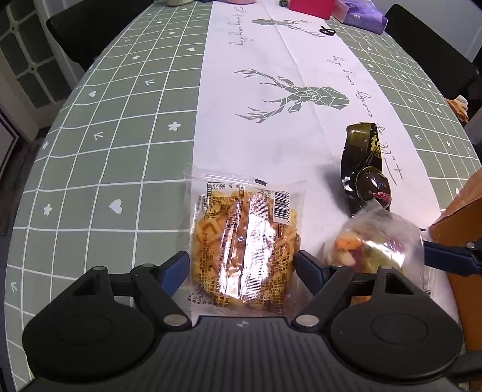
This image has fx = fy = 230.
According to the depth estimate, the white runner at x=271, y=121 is 234 millimeters from the camera.
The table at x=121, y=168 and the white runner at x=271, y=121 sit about 167 millimeters from each other.
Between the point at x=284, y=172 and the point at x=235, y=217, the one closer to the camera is the point at x=235, y=217.
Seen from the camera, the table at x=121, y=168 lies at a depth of 201 millimeters.
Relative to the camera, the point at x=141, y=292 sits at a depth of 75 millimeters.
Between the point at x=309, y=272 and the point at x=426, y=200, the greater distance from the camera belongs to the point at x=426, y=200.
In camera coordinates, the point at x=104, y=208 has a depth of 183 millimeters.
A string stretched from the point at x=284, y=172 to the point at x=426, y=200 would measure 184 millimeters.
